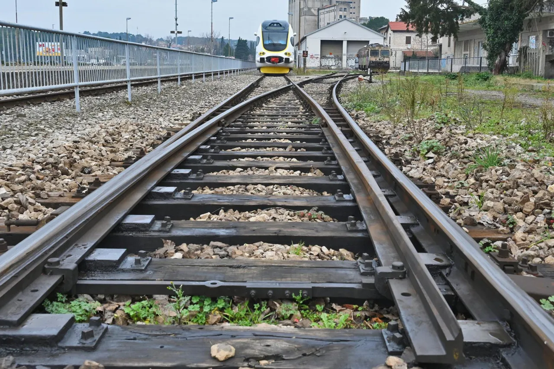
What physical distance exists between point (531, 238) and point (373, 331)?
1.73 m

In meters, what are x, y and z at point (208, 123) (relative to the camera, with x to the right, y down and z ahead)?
(-0.79, -0.71, 6.30)

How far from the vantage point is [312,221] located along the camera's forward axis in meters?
3.10

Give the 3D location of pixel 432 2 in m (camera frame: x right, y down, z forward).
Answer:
(12.55, -14.67, 43.84)

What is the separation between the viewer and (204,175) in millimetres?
4016

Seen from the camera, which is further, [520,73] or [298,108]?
[520,73]

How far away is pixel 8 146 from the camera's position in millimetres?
5906

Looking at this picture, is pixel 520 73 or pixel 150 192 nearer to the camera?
pixel 150 192

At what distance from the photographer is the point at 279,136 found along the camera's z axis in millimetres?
6141

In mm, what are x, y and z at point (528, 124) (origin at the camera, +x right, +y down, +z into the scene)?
(3225, -767, 6977)

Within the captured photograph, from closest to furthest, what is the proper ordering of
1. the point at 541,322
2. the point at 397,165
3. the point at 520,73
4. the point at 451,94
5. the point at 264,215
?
the point at 541,322
the point at 264,215
the point at 397,165
the point at 451,94
the point at 520,73

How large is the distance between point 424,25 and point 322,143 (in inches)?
1718

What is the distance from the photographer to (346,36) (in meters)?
73.2

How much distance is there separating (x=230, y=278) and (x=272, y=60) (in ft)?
83.7

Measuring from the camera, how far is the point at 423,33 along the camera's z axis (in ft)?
155

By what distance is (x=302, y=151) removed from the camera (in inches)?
207

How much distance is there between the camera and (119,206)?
2.97 metres

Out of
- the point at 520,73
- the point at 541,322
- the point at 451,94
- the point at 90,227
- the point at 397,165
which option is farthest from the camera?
the point at 520,73

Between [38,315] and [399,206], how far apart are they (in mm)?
2121

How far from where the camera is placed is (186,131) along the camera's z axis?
5730 mm

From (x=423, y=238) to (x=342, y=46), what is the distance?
245ft

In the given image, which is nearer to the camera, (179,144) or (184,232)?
(184,232)

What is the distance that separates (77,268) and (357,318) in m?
1.12
